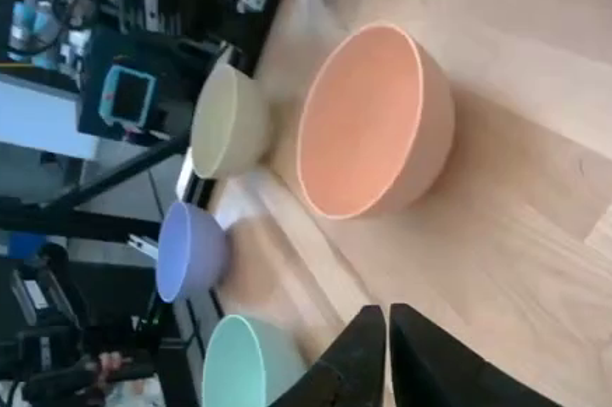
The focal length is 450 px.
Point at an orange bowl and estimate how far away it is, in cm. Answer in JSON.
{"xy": [380, 116], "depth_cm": 40.8}
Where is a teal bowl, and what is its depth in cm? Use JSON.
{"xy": [233, 388], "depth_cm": 49.1}
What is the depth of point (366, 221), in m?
0.432
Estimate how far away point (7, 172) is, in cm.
451.4
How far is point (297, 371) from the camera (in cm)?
44.7
